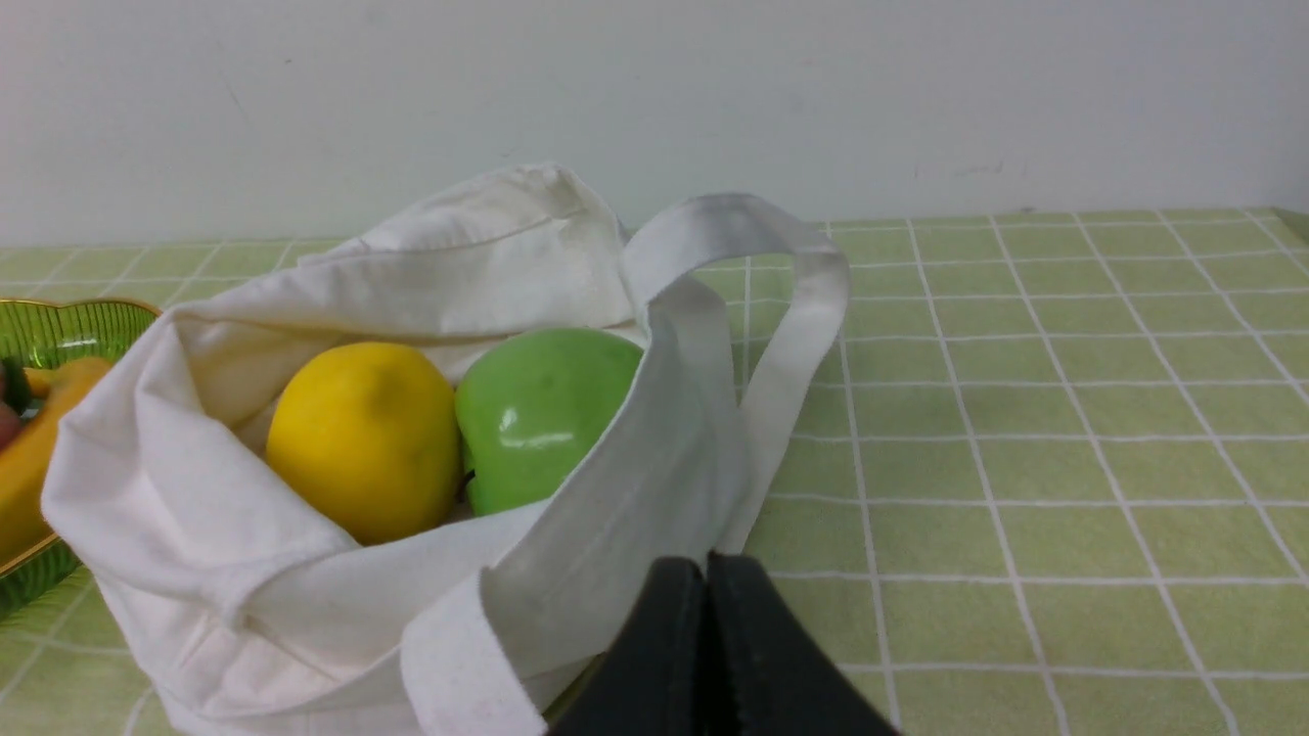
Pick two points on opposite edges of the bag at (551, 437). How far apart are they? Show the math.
True size ≈ 26.6 cm
Opposite edges: (116, 622), (840, 315)
Size in the image = √((840 - 116)² + (622 - 315)²) = 786 px
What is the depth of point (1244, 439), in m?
0.39
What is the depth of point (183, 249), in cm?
61.0
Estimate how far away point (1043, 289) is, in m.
0.50
